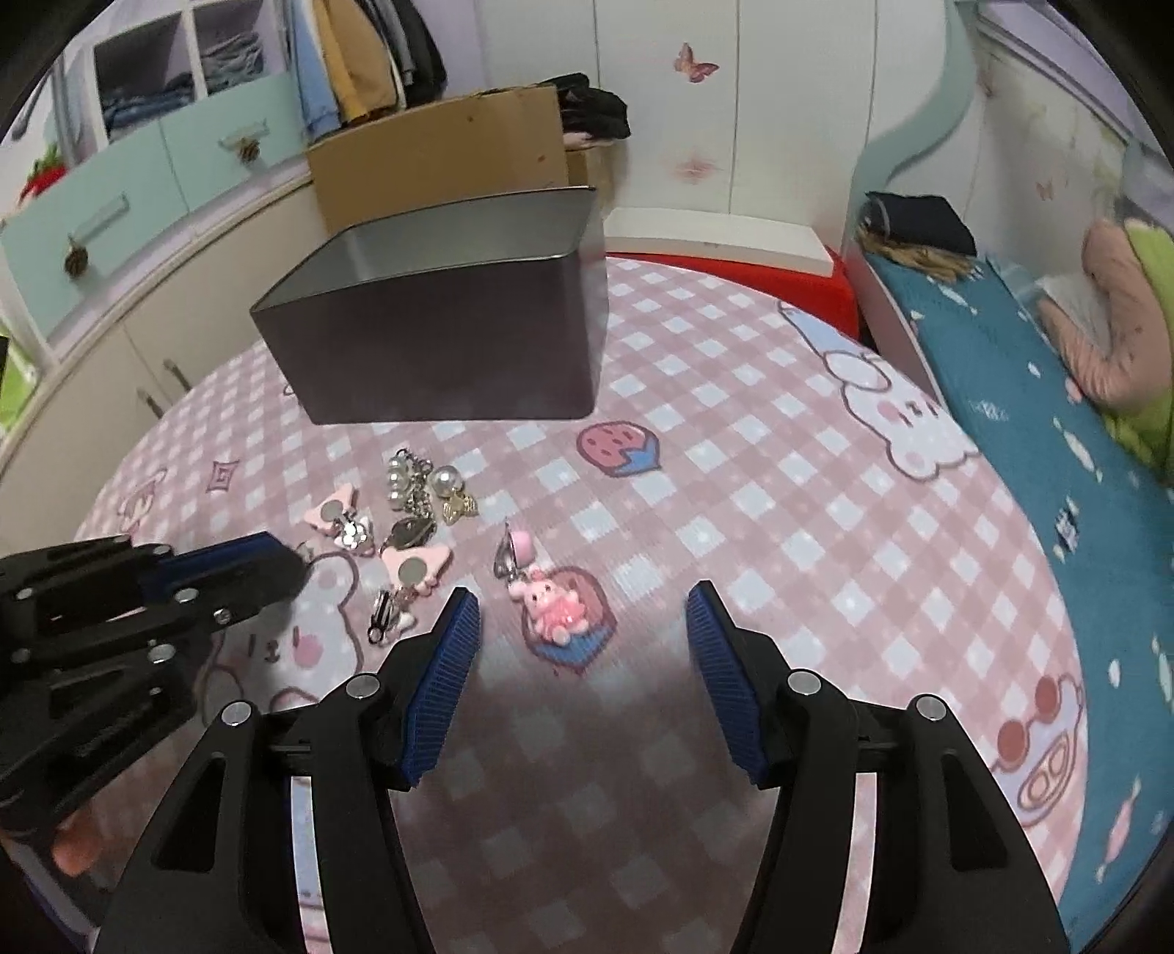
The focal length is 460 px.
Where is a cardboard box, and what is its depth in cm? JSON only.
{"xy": [499, 140], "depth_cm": 57.9}
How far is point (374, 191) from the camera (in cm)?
67.3
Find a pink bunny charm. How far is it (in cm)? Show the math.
Location: (556, 610)
Opposite edges: (529, 619), (573, 591)
Span in the image = √((573 - 529)² + (619 - 591)²) = 52 px
Actual span ≈ 1.5 cm
Distance = focal length × actual span / span in the image = 460 × 1.5 / 52 = 13.3 cm
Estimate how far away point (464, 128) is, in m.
0.55
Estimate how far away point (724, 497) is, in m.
0.15
